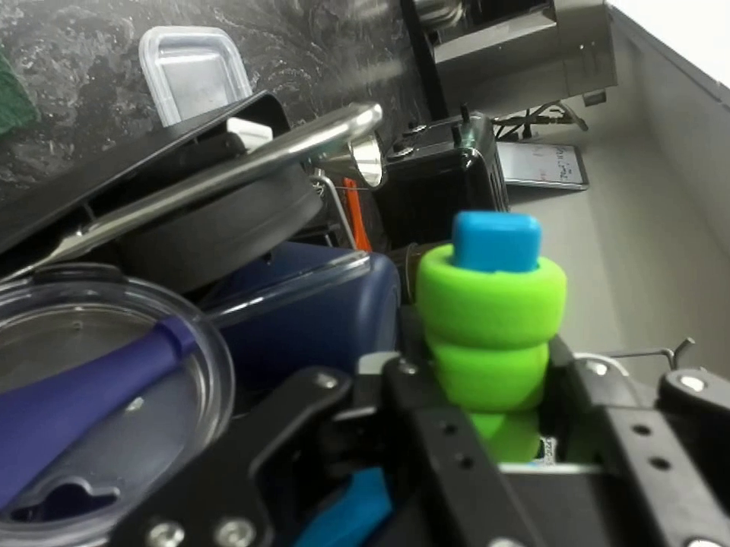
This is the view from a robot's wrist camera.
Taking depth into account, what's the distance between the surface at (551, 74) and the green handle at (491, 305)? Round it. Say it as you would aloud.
sixty-two inches

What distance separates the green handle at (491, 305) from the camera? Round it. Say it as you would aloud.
five inches

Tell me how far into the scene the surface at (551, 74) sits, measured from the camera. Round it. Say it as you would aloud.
sixty inches

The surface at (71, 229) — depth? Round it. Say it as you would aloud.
seven inches

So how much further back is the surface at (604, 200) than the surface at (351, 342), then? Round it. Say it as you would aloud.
thirty-seven inches

